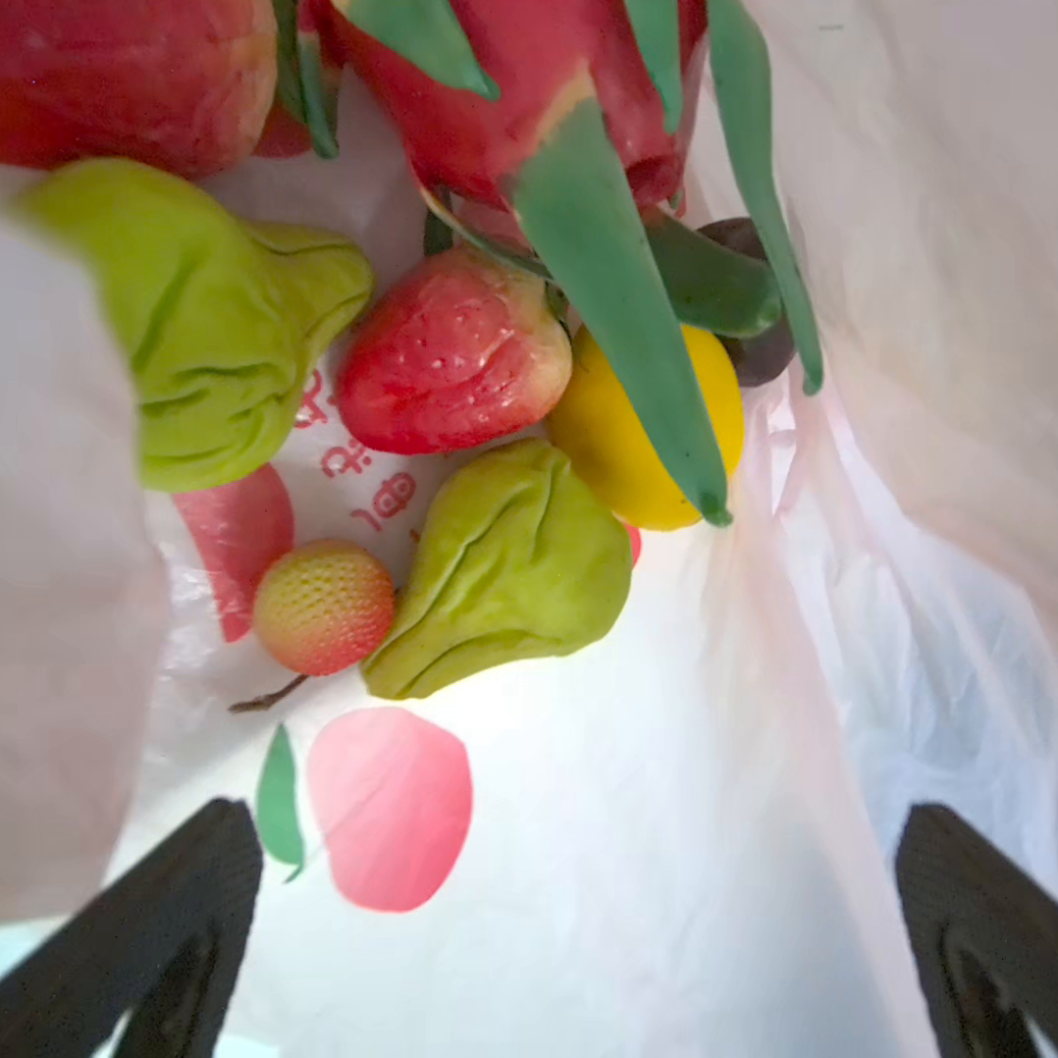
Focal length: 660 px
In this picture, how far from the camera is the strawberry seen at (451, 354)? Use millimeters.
192mm.
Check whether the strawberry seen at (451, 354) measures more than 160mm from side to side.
No.
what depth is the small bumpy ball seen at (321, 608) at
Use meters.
0.181m.
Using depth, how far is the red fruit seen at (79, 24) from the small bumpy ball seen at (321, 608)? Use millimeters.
130mm.
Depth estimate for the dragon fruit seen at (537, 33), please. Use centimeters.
14.0cm.
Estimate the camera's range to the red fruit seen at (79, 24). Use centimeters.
12.2cm.
